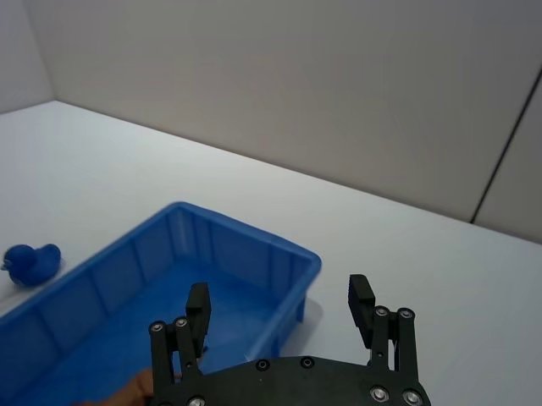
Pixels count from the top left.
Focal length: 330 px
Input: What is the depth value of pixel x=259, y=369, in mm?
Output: Roughly 111 millimeters
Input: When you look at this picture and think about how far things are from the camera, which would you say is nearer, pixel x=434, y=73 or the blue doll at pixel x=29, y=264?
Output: The blue doll at pixel x=29, y=264
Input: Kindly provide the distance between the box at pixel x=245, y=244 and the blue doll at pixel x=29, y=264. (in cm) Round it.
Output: Roughly 22 centimeters
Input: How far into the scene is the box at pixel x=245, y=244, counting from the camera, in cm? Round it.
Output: Roughly 33 centimeters
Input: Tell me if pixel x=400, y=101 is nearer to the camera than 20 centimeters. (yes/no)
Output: No
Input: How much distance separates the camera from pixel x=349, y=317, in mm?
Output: Roughly 333 millimeters
